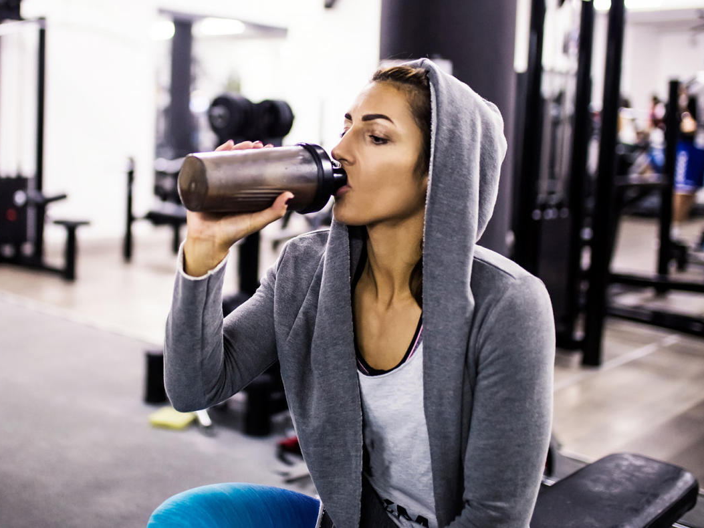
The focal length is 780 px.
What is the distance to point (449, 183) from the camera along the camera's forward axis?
107 cm

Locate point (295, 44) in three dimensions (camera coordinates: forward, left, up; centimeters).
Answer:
(747, 54, 211)

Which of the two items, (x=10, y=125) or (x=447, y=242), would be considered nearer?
(x=447, y=242)

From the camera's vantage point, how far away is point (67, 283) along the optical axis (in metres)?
5.69

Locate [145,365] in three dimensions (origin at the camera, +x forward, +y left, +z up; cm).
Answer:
(331, 88, -43)

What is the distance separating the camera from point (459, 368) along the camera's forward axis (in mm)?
1077

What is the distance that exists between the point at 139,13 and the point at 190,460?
5.57 m

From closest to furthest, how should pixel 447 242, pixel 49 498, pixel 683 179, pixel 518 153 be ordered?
pixel 447 242
pixel 49 498
pixel 518 153
pixel 683 179

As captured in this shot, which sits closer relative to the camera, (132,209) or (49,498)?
(49,498)

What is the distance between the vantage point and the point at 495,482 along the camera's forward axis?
104 centimetres

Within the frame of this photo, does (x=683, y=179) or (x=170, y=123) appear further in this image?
(x=170, y=123)

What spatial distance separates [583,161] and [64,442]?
2.71 meters

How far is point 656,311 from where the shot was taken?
4.67 metres

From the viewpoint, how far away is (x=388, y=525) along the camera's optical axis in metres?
1.23

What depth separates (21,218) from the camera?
236 inches

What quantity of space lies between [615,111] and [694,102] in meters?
3.77

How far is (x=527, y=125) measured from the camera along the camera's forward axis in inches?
142

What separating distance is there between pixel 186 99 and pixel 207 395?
9.43 meters

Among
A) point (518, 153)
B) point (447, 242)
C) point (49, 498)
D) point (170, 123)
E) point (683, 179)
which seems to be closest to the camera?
point (447, 242)

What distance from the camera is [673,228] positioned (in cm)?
961

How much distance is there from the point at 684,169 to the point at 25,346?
20.8 feet

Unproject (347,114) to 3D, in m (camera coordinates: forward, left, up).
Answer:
(1.16, 0.01, 0.22)

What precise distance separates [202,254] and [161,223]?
5427mm
